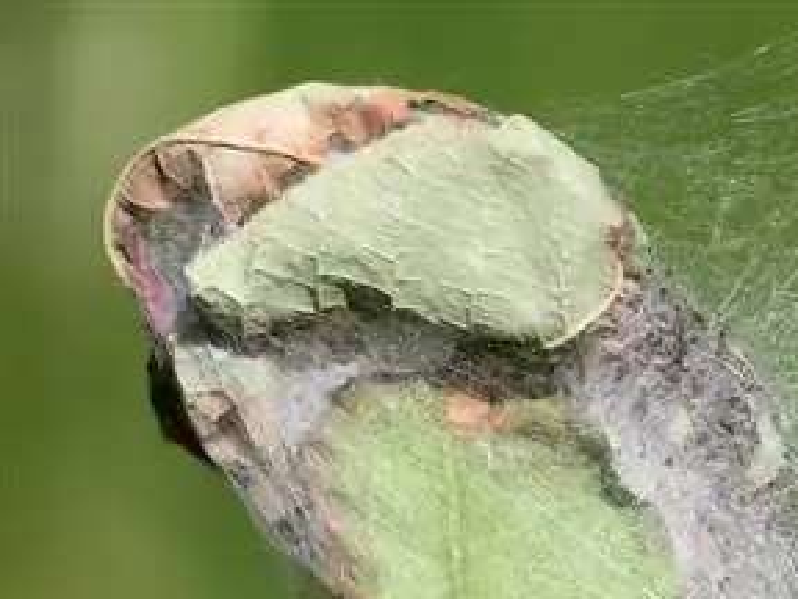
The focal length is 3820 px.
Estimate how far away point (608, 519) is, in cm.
33.3
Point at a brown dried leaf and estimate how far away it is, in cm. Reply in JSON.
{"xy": [256, 151], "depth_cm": 33.9}
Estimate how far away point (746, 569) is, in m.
0.346
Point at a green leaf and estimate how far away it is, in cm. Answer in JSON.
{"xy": [428, 237], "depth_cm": 33.5}
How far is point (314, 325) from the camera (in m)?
0.339
